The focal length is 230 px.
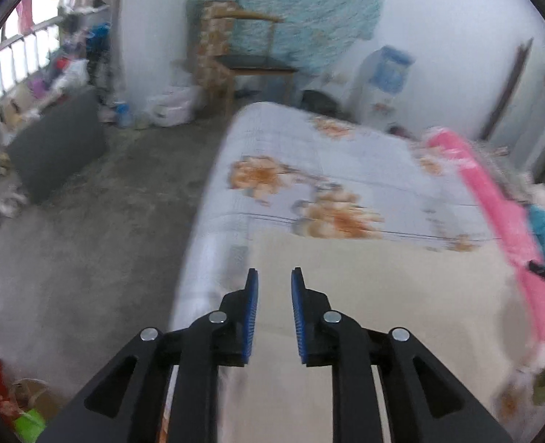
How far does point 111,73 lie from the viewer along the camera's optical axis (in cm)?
101.8

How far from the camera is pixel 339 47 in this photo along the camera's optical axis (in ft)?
4.200

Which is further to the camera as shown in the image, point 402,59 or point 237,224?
point 402,59

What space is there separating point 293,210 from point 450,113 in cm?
229.9

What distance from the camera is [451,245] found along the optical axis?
0.292 meters

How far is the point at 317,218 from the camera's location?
0.889 ft

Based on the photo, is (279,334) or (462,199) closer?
(279,334)

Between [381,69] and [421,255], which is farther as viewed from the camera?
[381,69]

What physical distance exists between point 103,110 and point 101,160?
21.79 inches

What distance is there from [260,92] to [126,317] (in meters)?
1.646

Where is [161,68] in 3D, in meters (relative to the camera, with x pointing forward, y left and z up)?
(1.045, 0.706, 0.961)

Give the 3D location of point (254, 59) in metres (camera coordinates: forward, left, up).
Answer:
(1.045, 0.108, 0.927)

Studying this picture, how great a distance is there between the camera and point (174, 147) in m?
1.056

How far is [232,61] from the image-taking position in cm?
95.8

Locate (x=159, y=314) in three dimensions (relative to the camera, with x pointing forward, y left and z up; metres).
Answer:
(0.577, 0.343, -0.281)

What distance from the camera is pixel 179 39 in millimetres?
1078

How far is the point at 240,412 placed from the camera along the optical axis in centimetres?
11.0

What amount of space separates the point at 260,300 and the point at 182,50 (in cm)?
177.0

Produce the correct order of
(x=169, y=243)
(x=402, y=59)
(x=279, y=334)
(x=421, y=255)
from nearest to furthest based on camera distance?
1. (x=279, y=334)
2. (x=421, y=255)
3. (x=169, y=243)
4. (x=402, y=59)

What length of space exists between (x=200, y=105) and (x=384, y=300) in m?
1.524

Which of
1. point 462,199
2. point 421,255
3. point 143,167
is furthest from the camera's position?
point 143,167

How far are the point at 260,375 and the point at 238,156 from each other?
0.288 metres

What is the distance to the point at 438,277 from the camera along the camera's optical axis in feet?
0.663
